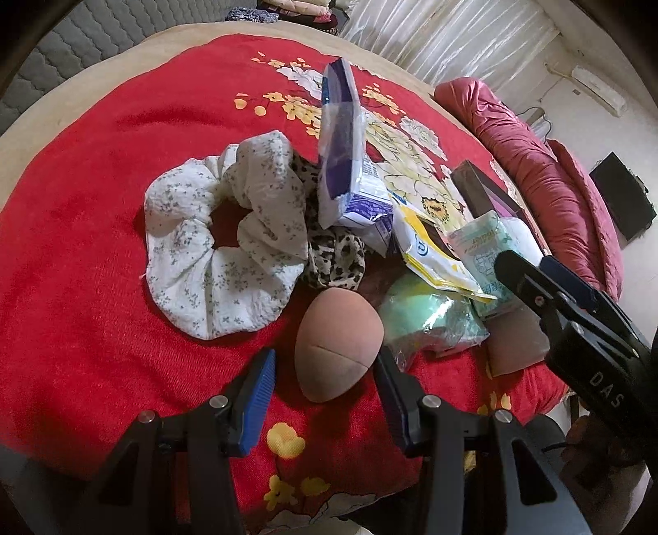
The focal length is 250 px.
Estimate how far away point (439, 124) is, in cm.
48.3
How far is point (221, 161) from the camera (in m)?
0.119
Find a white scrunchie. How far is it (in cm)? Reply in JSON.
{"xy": [211, 292], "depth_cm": 9.7}
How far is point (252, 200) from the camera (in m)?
0.092
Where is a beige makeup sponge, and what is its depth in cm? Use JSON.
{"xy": [341, 331], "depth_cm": 9.6}
